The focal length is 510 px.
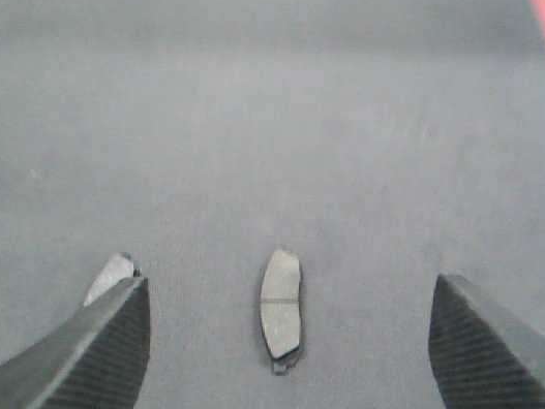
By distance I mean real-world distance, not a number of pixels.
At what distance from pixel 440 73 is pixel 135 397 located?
0.626 metres

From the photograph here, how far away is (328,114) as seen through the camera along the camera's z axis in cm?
60.9

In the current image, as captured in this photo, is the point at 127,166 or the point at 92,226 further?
the point at 127,166

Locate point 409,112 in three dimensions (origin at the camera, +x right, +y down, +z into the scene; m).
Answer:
(0.164, -0.112, 0.606)

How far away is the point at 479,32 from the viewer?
706 mm

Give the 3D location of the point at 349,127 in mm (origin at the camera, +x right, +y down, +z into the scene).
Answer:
(90, -91, 592)

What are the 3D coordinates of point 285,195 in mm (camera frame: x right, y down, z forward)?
(14, -9, 530)

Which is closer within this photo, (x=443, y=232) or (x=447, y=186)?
(x=443, y=232)

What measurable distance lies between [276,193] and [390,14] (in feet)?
1.251

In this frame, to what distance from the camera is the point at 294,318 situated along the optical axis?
0.427m

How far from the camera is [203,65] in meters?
0.676

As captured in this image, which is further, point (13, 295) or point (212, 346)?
point (13, 295)

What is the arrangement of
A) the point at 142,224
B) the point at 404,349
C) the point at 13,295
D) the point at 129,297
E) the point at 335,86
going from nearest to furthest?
the point at 129,297 → the point at 404,349 → the point at 13,295 → the point at 142,224 → the point at 335,86

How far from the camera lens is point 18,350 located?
43.6 cm

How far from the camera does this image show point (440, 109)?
60.7cm

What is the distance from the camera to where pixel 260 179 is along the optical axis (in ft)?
1.789

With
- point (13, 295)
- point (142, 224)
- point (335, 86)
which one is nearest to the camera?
point (13, 295)

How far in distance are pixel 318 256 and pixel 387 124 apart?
0.205 m

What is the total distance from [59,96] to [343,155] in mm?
361

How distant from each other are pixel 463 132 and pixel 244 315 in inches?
13.07

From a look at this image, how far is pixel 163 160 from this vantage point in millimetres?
567

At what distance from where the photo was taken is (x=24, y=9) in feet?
2.534

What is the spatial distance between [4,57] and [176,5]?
0.817 feet
